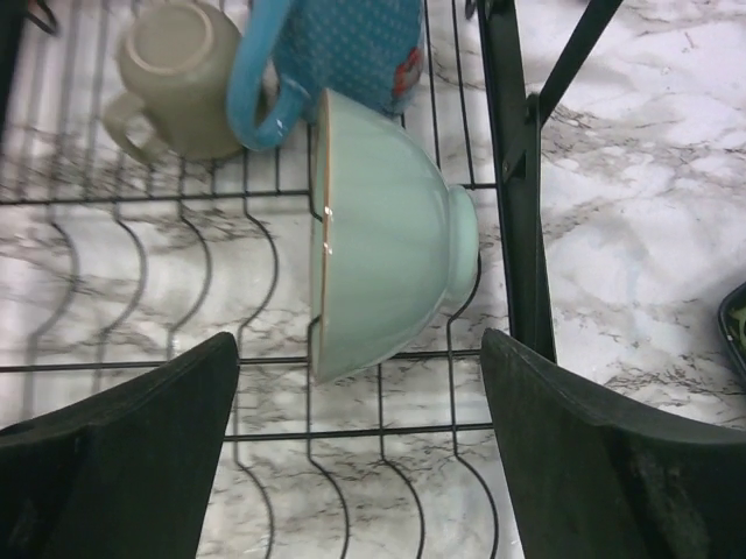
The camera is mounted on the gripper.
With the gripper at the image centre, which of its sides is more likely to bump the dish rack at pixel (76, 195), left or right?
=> left
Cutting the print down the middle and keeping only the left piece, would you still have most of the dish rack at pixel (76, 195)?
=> yes
